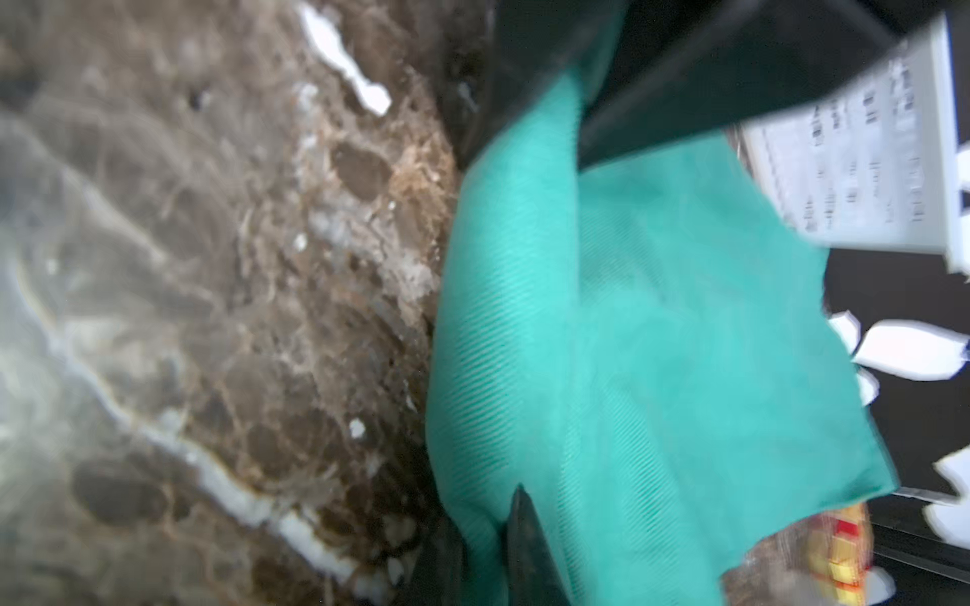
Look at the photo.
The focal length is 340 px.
Tell the distance of the fingers tips to the teal cloth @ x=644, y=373. -> 3.3 inches
